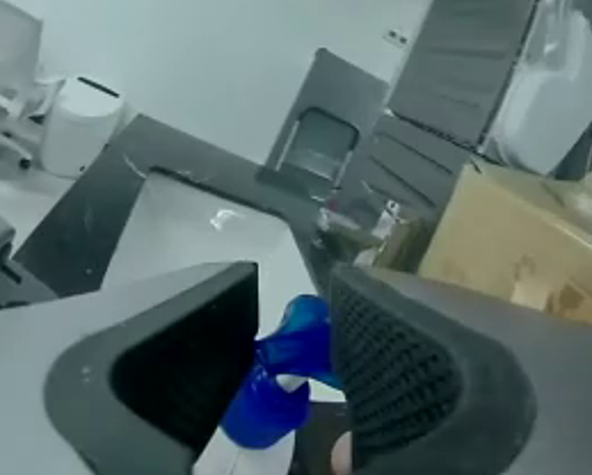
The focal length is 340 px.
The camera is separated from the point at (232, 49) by 215 cm.
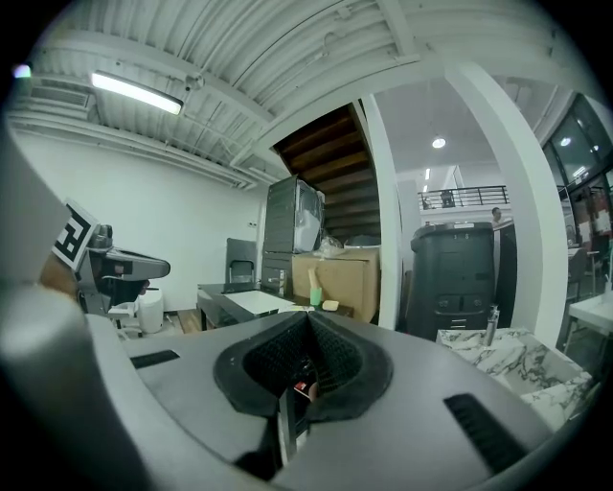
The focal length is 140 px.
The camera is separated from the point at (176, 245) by 192 cm.
